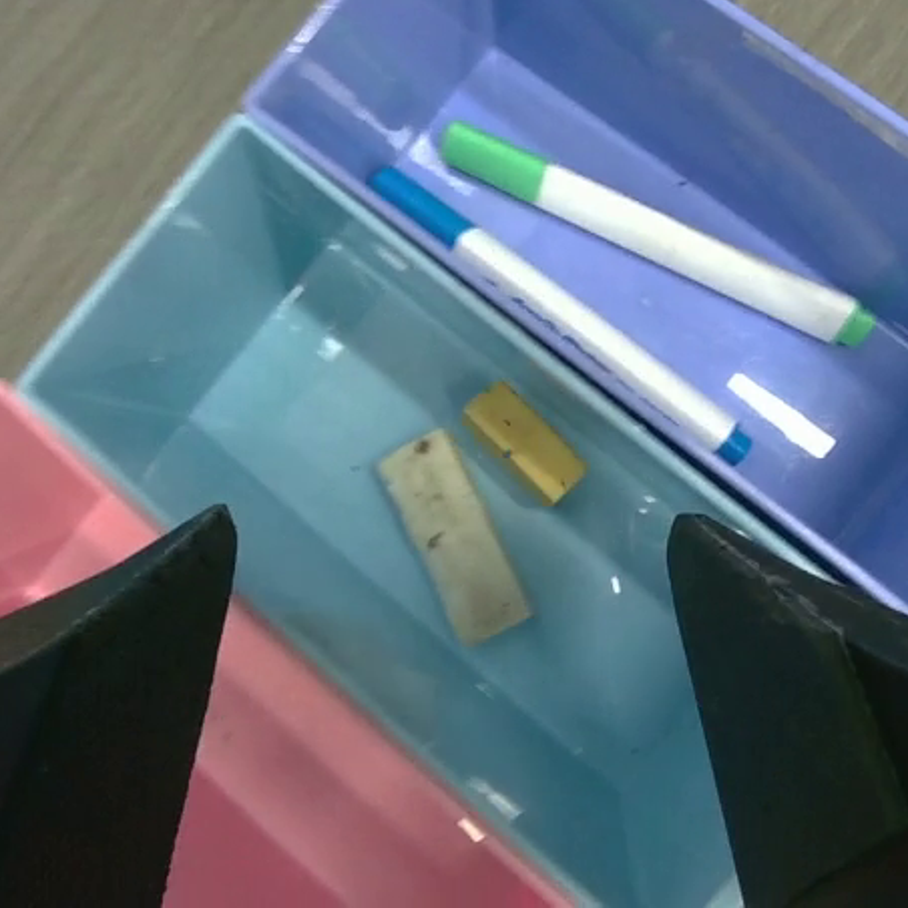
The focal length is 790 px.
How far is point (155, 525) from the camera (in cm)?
15.3
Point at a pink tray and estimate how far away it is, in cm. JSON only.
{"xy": [310, 808], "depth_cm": 21.4}
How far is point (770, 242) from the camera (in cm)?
20.9
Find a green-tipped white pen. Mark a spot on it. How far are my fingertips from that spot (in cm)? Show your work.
Where the fingertips would meet: pixel (462, 527), depth ~ 14.9 cm
Green-tipped white pen: pixel (810, 306), depth ~ 19.8 cm
Ahead = object depth - fingertip depth = 19.8 - 14.9 = 4.9 cm
Right of the fingertips ~ 8.6 cm
Down from the fingertips ~ -4.9 cm
Total distance = sqrt(ahead**2 + right**2 + down**2) = sqrt(4.9**2 + 8.6**2 + (-4.9)**2) = 11.0 cm
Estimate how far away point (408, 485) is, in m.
0.205
